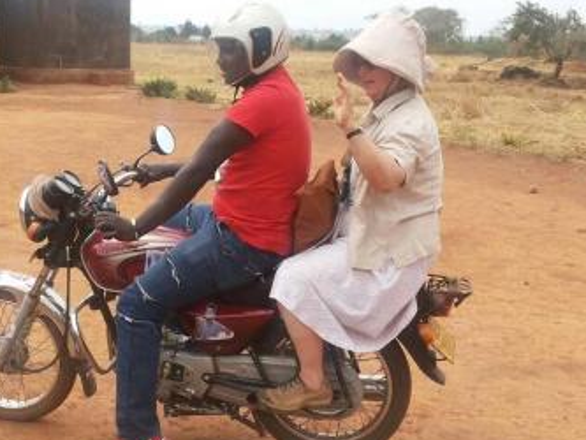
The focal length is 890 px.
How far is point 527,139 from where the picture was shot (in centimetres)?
1397

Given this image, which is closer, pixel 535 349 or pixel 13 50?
pixel 535 349

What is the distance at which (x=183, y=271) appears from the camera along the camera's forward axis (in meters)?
3.26

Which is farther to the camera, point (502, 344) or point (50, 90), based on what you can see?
point (50, 90)

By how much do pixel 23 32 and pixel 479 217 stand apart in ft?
53.1

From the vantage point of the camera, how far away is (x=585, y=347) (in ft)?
17.4

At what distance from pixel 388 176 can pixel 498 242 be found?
507 centimetres

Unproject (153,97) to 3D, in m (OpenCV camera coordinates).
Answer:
(-3.10, -2.73, 19.75)

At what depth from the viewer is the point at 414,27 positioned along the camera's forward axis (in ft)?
10.1

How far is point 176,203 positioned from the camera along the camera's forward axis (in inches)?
125

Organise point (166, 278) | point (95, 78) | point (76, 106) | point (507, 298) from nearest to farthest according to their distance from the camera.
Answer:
1. point (166, 278)
2. point (507, 298)
3. point (76, 106)
4. point (95, 78)

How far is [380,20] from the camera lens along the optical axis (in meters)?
3.08

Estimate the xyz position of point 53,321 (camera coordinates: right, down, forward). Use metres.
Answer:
(-1.00, 0.42, 3.70)

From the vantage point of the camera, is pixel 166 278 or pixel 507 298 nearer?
pixel 166 278

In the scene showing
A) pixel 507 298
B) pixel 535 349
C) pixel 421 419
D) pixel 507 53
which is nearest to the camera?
pixel 421 419

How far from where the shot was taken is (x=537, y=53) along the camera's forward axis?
3544 cm

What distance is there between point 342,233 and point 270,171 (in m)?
0.42

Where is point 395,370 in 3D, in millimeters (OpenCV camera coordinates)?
(393, 582, 3471)

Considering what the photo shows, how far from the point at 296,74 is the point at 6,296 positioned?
27.2 m

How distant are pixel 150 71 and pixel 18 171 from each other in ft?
72.0

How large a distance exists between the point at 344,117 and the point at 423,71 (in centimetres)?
46

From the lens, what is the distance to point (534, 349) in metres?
5.20

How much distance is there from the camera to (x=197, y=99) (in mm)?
19142
